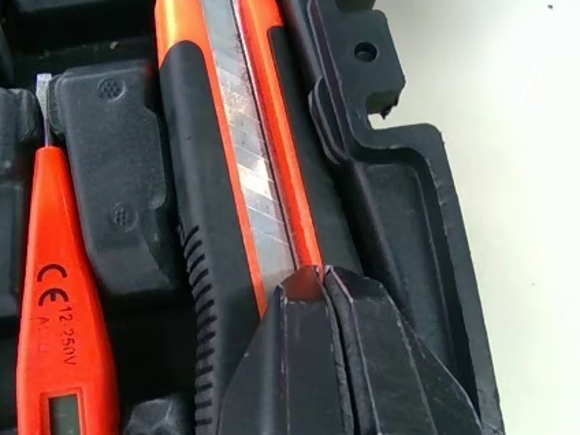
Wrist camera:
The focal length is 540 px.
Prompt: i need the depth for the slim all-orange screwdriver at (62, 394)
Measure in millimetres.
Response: Roughly 95 millimetres.

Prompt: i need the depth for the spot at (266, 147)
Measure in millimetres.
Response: Roughly 112 millimetres.

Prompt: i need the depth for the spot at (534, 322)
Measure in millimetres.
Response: Roughly 122 millimetres.

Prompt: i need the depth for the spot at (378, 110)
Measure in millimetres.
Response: Roughly 115 millimetres.

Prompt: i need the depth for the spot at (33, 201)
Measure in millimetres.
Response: Roughly 107 millimetres.

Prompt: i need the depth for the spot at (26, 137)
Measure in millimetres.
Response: Roughly 111 millimetres.

